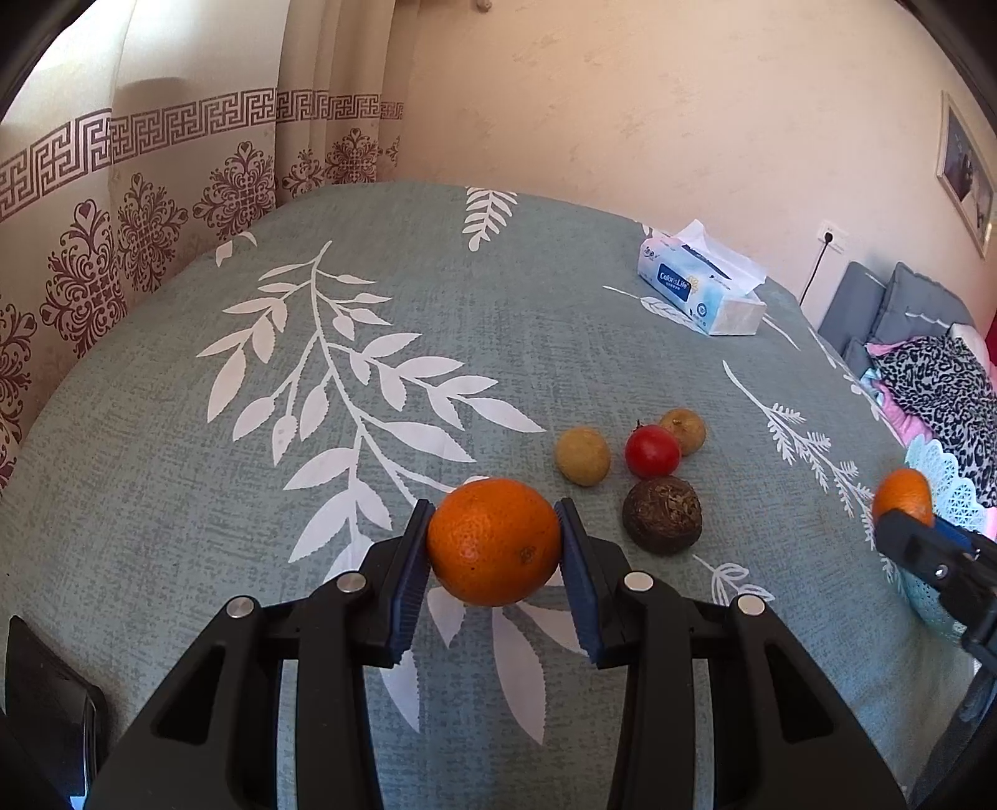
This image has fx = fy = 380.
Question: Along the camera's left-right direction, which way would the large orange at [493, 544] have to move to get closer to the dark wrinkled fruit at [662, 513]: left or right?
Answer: right

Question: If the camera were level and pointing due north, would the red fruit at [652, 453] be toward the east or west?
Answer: east

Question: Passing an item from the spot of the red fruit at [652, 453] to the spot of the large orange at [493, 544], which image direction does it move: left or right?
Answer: left

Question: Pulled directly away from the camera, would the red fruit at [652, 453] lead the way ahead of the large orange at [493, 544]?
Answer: yes

